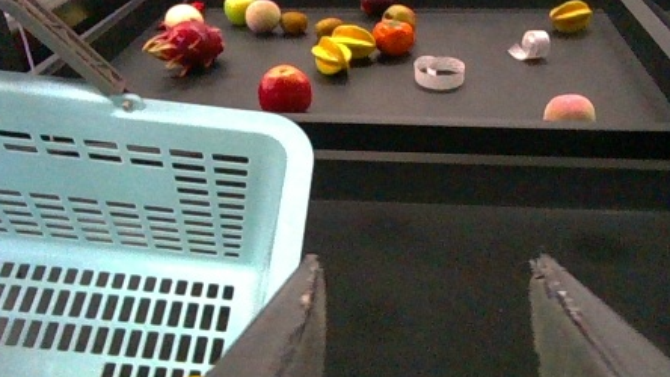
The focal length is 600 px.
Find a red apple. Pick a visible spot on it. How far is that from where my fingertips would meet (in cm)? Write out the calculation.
Where the fingertips would meet: pixel (412, 270), depth ≈ 10.0 cm
Red apple: pixel (282, 88), depth ≈ 101.9 cm
Forward = object depth − fingertip depth = 101.9 − 10.0 = 91.9 cm
Right of the fingertips ≈ -14.8 cm
Down from the fingertips ≈ -10.2 cm
Straight-line distance = √(forward² + right² + down²) = √(91.9² + (-14.8)² + (-10.2)²) = 93.6 cm
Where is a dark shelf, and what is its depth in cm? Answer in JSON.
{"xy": [486, 91], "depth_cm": 112.2}
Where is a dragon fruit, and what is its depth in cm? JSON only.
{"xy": [183, 45], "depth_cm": 115.2}
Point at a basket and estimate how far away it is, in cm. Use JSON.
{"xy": [110, 159], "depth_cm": 42.2}
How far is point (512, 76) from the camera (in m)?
1.175
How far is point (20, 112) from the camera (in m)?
0.392
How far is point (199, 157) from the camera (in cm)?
41.8
